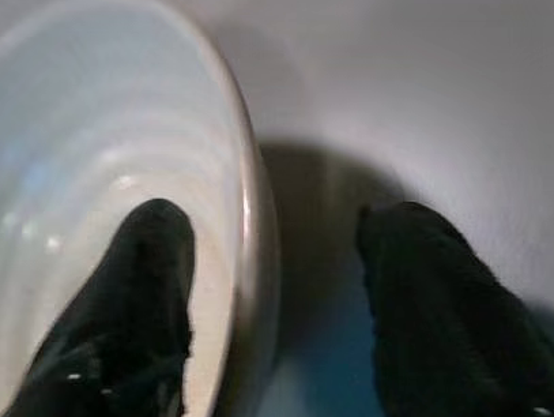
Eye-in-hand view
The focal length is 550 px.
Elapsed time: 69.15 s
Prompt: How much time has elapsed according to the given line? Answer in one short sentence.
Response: The elapsed time is 69.15 s.

Prompt: I'm trying to figure out if the bowl seen at column 36, row 229 or pixel column 493, row 192 is closer to the camera. Which?
Response: pixel column 493, row 192

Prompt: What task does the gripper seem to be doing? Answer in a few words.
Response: Grasping a bowl by its rim

Prompt: From this vantage point, how far off is pixel column 121, row 269 (mm)? No need to be exact. Leave out the unit.
Response: 77

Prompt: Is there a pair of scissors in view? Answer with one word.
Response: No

Prompt: Work out how far pixel column 478, row 124 is from the camera's viewpoint. (Unit: mm) No need to be exact. Leave out the unit.
Response: 137

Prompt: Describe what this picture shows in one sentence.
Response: Two dark gripper fingers are positioned on either side of the rim of a pale, shiny bowl resting on a smooth grey surface.

